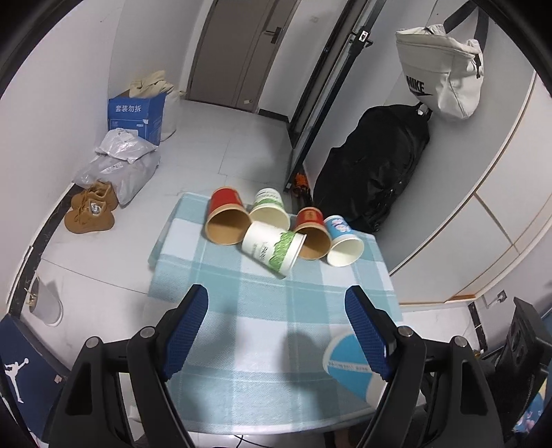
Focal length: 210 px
Prompt: Depth of the black bag seen at (376, 165) from the viewer? Round it. Tell me briefly.
Response: In this image, the depth of the black bag seen at (376, 165) is roughly 16in.

Prompt: Depth of the spot at (337, 324) from the viewer? Round it. Tell me briefly.
Response: In this image, the depth of the spot at (337, 324) is roughly 9in.

Prompt: Depth of the checked table seen at (242, 345) from the viewer? Round it. Tell me briefly.
Response: In this image, the depth of the checked table seen at (242, 345) is roughly 7in.

Prompt: Depth of the spot at (456, 261) from the viewer? Round it. Tell me briefly.
Response: In this image, the depth of the spot at (456, 261) is roughly 17in.

